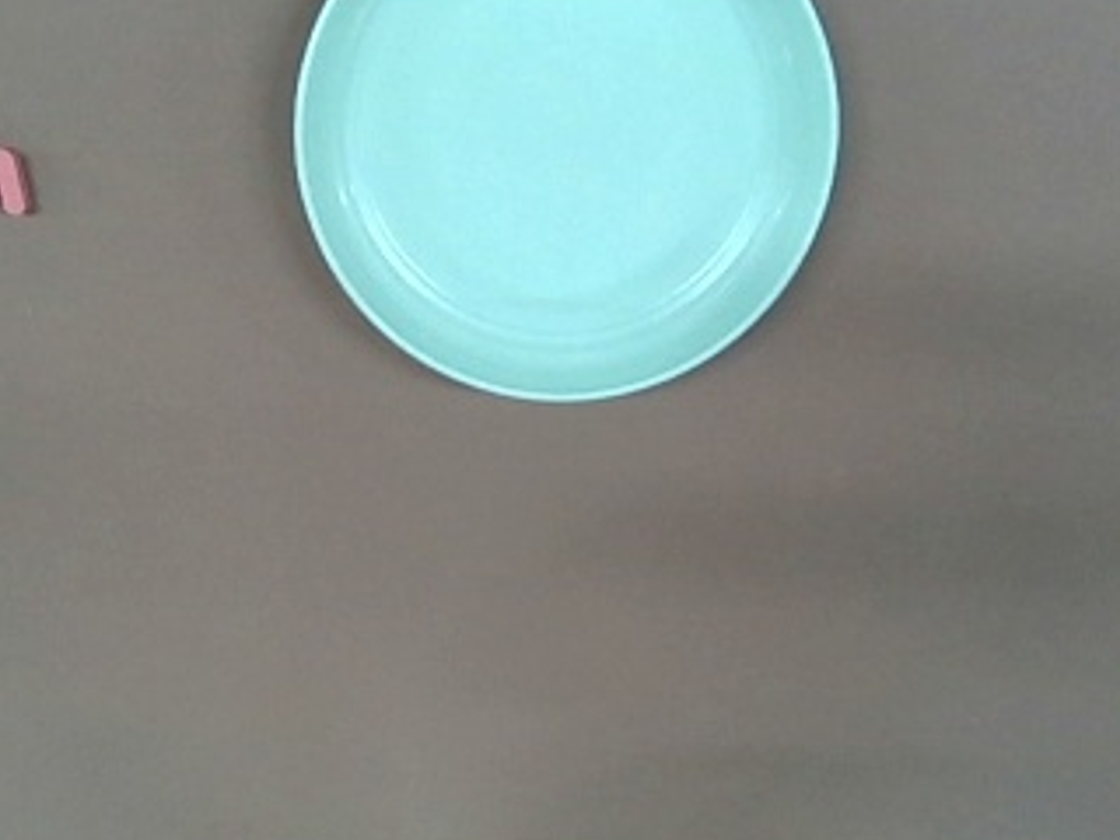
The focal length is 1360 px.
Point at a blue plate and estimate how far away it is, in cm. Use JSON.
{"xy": [568, 78], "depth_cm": 50.3}
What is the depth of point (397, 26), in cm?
49.4
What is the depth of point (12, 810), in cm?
61.8
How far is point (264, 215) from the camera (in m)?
0.53
